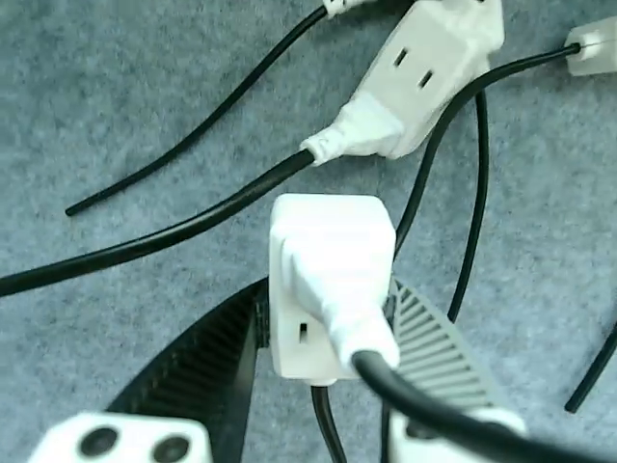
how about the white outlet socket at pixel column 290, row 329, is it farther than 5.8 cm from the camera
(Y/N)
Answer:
Y
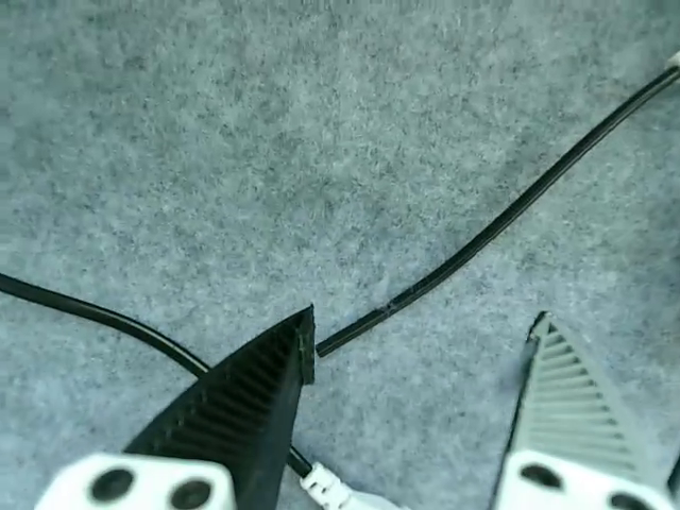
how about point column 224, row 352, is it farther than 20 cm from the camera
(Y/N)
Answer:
N
